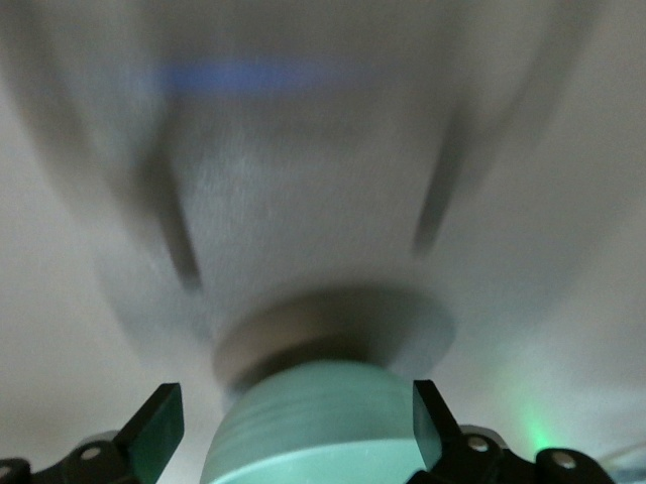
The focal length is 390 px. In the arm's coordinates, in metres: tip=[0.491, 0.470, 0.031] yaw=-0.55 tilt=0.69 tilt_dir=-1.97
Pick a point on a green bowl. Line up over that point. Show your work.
Green bowl: pixel (323, 425)
Spot straight below the gripper: (299, 385)
Error right in the picture ≈ 0.008 m
Error up in the picture ≈ -0.005 m
Picture right, in the arm's axes = (cos(yaw), sin(yaw)) = (cos(-0.55), sin(-0.55)) = (0.853, -0.523)
Picture up, in the arm's axes = (-sin(yaw), cos(yaw)) = (0.523, 0.853)
Move = error right × picture right + error up × picture up = 0.008 × (0.853, -0.523) + (-0.005) × (0.523, 0.853) = (0.004, -0.008) m
Goal = tip + move = (0.491, 0.470) + (0.004, -0.008) = (0.495, 0.462) m
Distance to move = √(0.004² + (-0.008)²) = 0.009 m
Lined up before moving (within 0.02 m)? 0.009 < 0.02, so yes
